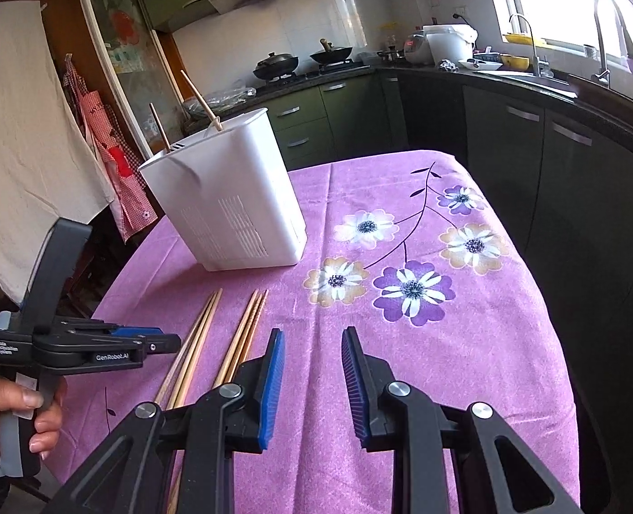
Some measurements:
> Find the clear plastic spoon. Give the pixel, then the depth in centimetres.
This image doesn't seem to have a clear plastic spoon in it.
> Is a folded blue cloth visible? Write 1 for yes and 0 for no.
0
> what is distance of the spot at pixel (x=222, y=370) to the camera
21.9 cm.
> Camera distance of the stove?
158.5 cm.
